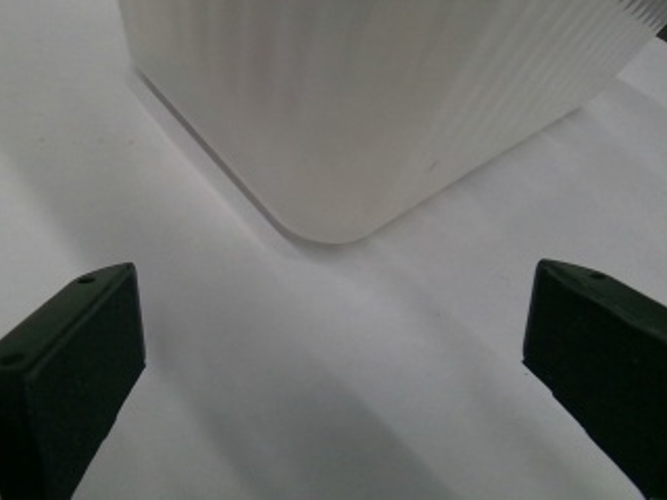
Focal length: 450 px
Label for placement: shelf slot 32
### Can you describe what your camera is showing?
A whitish, ribbed object with a rounded corner sits on a pale surface, with two dark gripper fingers at the sides of the view.

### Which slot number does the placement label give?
Slot 32

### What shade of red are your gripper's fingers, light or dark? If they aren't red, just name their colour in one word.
Black

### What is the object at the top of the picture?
It looks like a whitish plastic container with ribbed sides.

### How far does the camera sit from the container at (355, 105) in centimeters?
Close to 10.1 cm.

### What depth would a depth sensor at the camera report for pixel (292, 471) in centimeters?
It's roughly 11.3 cm from the lens.

